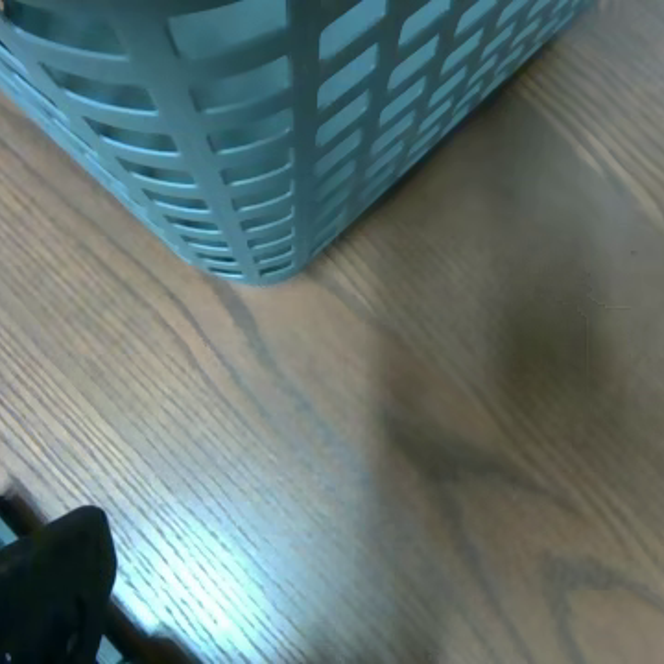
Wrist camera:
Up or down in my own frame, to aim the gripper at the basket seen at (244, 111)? up
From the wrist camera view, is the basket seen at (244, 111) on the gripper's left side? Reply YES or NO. YES
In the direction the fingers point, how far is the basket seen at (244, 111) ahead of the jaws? approximately 9.7cm
